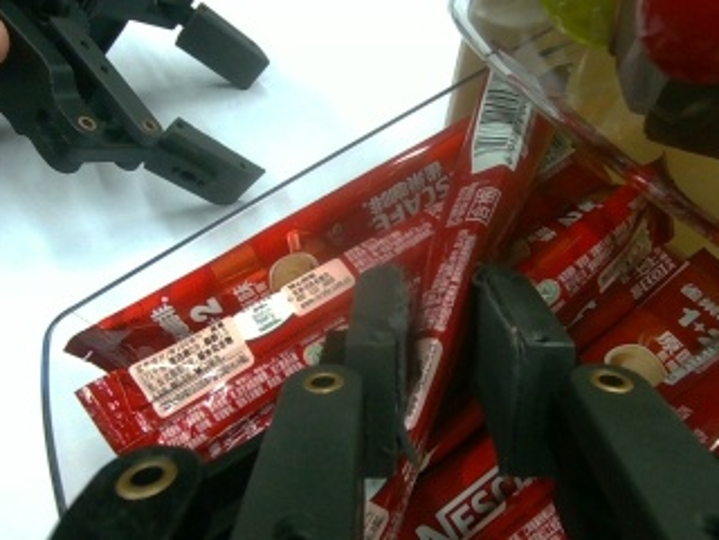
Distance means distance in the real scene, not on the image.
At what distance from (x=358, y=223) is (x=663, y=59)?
0.270 feet

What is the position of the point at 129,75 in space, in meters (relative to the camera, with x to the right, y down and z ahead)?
(-0.123, -0.104, 0.269)

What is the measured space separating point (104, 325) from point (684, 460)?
11.0 cm

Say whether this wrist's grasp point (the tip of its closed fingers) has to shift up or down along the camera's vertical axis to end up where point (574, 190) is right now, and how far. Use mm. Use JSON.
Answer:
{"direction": "up", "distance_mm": 28}

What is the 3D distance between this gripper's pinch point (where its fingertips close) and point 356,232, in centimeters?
2.8

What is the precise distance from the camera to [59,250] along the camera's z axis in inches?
7.81

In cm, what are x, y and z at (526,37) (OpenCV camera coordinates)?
(3.6, -5.0, 10.1)

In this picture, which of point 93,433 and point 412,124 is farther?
point 412,124

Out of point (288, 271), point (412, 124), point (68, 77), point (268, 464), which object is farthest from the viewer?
point (412, 124)

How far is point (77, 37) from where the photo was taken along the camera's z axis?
16.8 cm

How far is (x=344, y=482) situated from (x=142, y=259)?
0.170m

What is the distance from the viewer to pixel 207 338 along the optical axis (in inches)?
4.54

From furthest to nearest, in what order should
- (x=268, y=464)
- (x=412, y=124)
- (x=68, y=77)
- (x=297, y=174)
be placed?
(x=412, y=124) → (x=297, y=174) → (x=68, y=77) → (x=268, y=464)

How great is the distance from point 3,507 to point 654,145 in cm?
19.0

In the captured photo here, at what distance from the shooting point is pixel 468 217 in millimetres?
91

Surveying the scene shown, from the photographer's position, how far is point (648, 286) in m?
0.124

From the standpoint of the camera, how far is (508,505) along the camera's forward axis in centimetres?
9.7

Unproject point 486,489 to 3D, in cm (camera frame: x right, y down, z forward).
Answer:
(2.7, 4.6, 10.0)

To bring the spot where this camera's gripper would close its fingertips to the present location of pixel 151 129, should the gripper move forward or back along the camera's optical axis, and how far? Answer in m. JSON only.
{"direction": "forward", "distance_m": 0.063}

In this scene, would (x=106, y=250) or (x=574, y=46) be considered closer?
(x=574, y=46)

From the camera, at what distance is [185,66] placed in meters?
0.275

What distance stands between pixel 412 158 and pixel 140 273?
0.122 metres

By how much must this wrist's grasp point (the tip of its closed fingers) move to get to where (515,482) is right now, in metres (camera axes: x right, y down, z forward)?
(0.015, 0.037, -0.014)

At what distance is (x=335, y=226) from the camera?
0.410ft

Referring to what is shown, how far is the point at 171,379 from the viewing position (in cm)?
11.2

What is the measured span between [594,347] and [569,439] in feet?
0.197

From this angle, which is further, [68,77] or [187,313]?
[68,77]
